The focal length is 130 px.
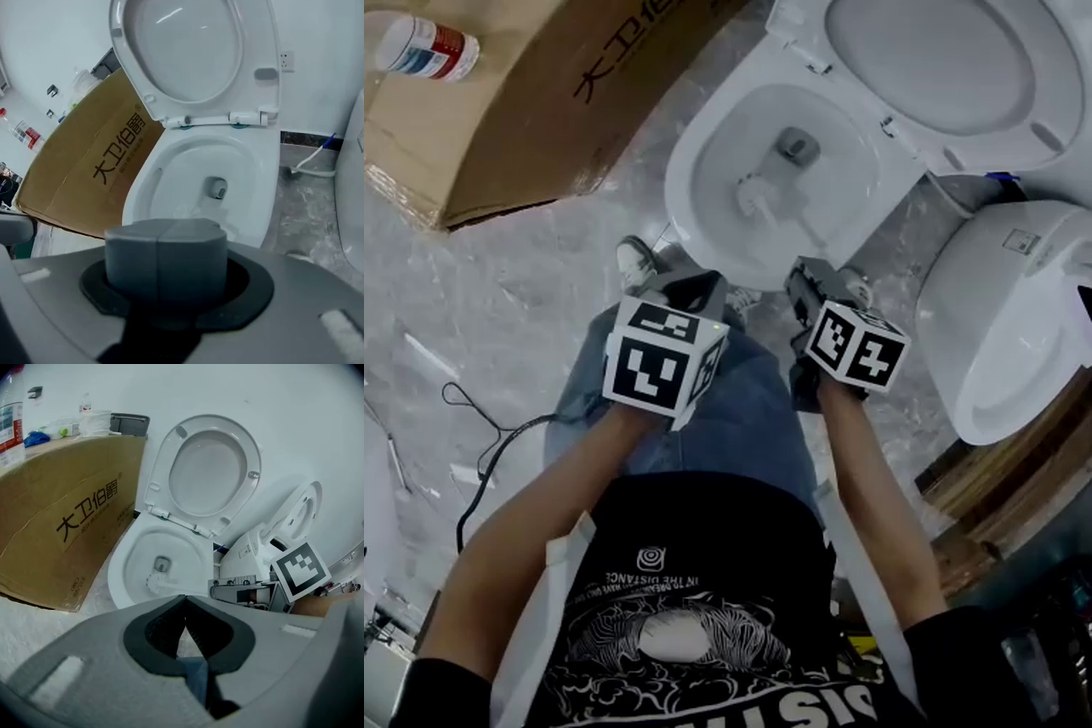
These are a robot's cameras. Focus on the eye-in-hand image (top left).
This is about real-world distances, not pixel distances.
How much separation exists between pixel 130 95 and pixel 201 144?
1.294 ft

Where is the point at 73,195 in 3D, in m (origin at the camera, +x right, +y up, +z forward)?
(-0.383, -0.053, 0.366)

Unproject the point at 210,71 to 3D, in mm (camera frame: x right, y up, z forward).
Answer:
(62, 226, 206)

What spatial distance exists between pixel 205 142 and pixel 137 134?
1.102 feet

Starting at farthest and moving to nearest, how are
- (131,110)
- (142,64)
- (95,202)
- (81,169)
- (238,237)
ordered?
(131,110)
(95,202)
(81,169)
(142,64)
(238,237)

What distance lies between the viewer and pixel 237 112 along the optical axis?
25.5cm

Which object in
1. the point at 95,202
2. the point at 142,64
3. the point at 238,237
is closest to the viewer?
the point at 238,237

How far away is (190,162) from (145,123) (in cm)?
32.2

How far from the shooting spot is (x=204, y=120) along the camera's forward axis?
32.5 cm

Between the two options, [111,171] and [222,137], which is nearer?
[222,137]

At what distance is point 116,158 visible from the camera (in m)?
0.481

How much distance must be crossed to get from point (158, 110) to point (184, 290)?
40.6 cm

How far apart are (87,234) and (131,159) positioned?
0.374 metres

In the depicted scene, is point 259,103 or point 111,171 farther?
point 111,171

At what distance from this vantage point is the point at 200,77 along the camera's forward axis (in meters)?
0.228

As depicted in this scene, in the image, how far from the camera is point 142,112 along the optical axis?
1.740ft

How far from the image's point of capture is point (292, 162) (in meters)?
0.535

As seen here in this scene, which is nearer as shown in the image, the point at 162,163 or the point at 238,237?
the point at 238,237

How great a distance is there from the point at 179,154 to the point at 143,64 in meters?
0.287

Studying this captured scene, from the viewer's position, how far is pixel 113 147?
1.509 ft

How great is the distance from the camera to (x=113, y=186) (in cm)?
49.2

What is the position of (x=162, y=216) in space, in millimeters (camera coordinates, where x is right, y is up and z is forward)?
(-61, -107, 388)

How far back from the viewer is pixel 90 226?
0.433 m
